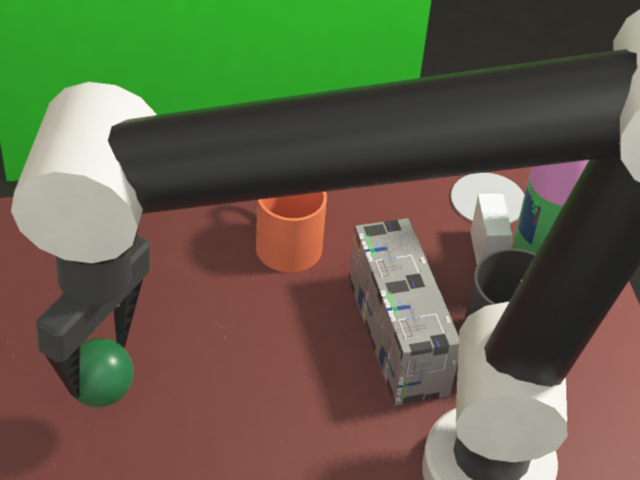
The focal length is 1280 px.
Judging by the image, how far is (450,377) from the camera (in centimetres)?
132.5

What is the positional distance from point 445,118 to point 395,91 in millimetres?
47

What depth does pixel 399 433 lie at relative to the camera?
1313mm

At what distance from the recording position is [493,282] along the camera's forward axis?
1387mm

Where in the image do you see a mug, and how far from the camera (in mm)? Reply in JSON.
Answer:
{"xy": [291, 235], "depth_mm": 1415}

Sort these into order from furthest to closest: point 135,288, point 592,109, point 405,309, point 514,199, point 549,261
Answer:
point 514,199
point 405,309
point 135,288
point 549,261
point 592,109

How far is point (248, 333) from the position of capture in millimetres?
1393

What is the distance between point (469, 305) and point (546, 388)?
0.240 m

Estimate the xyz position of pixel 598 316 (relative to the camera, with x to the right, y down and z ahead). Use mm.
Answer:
(229, 63, 1056)

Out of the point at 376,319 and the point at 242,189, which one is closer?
the point at 242,189

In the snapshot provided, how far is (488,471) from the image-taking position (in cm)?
121.7

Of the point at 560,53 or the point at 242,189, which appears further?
the point at 560,53

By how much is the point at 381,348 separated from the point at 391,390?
0.152ft

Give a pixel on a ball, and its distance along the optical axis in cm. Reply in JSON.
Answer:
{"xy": [103, 372], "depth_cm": 120.4}

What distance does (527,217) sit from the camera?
1.387 m

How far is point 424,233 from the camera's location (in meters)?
1.515

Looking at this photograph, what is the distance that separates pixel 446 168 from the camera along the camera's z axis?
94.8 cm

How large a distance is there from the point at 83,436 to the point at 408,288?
36.3 cm

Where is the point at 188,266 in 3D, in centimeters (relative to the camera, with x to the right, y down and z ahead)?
(-14.9, 3.0, 145.6)
